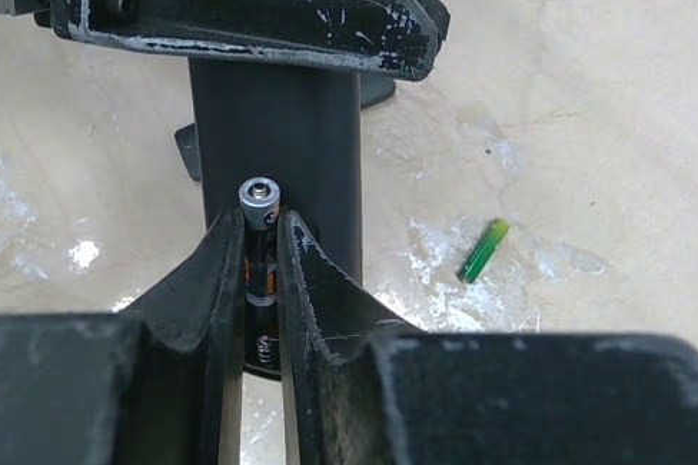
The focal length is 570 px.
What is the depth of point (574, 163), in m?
0.355
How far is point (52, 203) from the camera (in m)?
0.387
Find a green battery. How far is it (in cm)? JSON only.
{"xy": [499, 228], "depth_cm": 33.9}
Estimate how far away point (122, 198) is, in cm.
38.3
